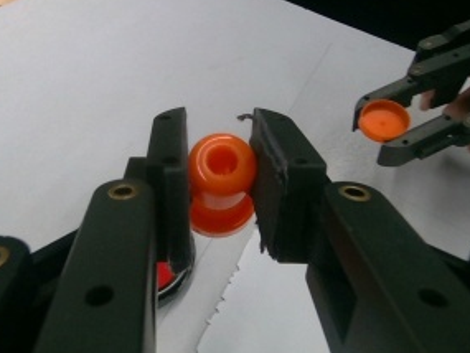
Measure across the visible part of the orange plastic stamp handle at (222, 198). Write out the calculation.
Actual span ≈ 3.0 cm
Edge pixels: (222, 134), (222, 236)
Span in pixels = 236 − 134 = 102 px
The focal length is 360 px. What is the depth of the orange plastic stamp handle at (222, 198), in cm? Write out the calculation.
Distance from the camera = focal length × actual span / span in pixels = 360 × 3.0 / 102 = 10.6 cm
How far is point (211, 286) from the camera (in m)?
0.207
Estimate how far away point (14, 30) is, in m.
0.337
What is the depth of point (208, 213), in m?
0.103
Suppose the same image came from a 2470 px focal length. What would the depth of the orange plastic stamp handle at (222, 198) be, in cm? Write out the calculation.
Distance from the camera = focal length × actual span / span in pixels = 2470 × 3.0 / 102 = 72.6 cm
